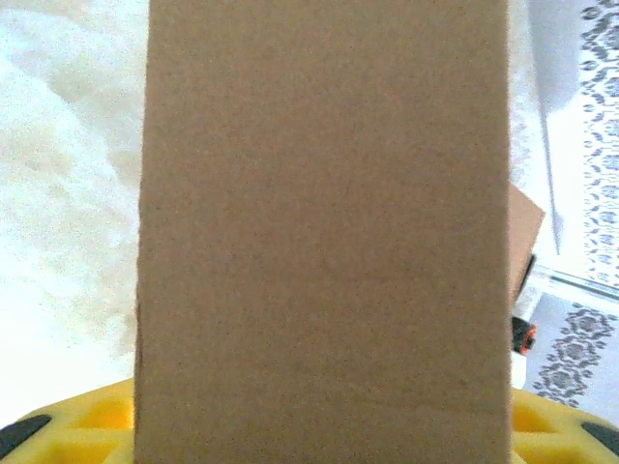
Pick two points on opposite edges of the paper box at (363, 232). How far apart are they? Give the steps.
Physical size: about 5.3 cm
Opposite edges: (140, 232), (507, 232)
Apparent size = 507 - 140 = 367 px
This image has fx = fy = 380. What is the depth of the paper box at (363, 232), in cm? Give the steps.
Distance = focal length * physical size / apparent size = 380 * 5.3 / 367 = 5.5 cm
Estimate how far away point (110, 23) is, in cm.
15.2
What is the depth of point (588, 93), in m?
0.433
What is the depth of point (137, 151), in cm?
17.2
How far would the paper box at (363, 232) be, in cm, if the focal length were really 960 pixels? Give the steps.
Distance = focal length * physical size / apparent size = 960 * 5.3 / 367 = 13.9 cm
